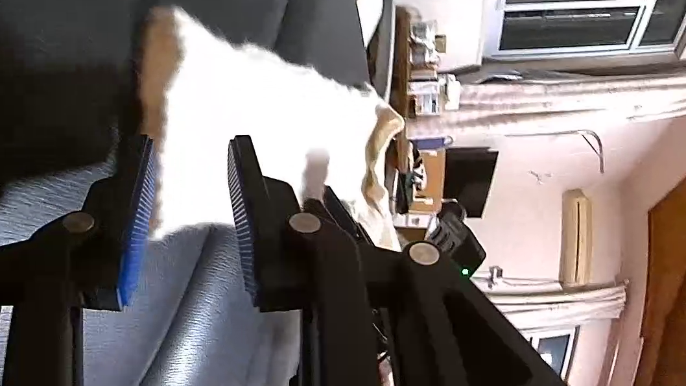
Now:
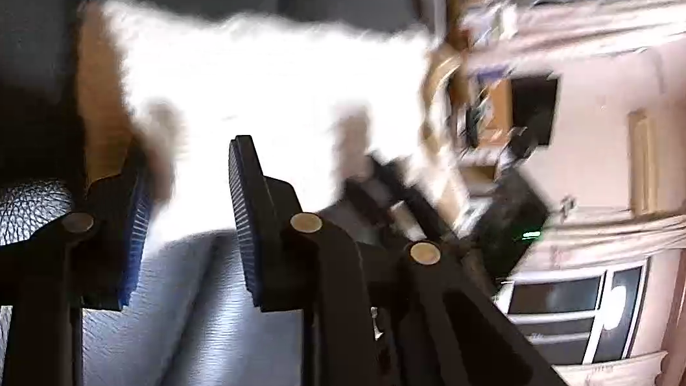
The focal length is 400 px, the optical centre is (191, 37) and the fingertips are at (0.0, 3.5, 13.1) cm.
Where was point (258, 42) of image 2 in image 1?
[262, 67]
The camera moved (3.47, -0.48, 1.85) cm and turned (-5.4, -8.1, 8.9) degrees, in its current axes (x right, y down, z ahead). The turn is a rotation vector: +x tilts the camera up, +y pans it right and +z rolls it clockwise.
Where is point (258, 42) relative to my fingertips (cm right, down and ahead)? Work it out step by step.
In image 1: (262, 67)
Lens distortion: small
Corrected for the turn = (262, 67) rotated by (5.4, 8.1, -8.9) degrees = (323, 13)
Parallax in x = 323 - 258 = 65 px
Pixels from centre = 323 - 191 = 132 px
Depth = (focal length * move right - pixels from centre * move ahead) / parallax = (400 * 3.47 - 132 * 1.85) / 65 = (1388 - 244.2) / 65 = 1143.8 / 65 = 17.6 cm
Right of the camera = (x - centre x) * depth / focal length = (258 - 191) * 17.6 / 400 = 2.9 cm
Down from the camera = (y - centre y) * depth / focal length = (42 - 37) * 17.6 / 400 = 0.2 cm
Offset = (right, down, depth) - fingertips = (2.9, 0.2, 17.6) - (0.0, 3.5, 13.1) = (2.9, -3.3, 4.5) cm
Between the fingers? no
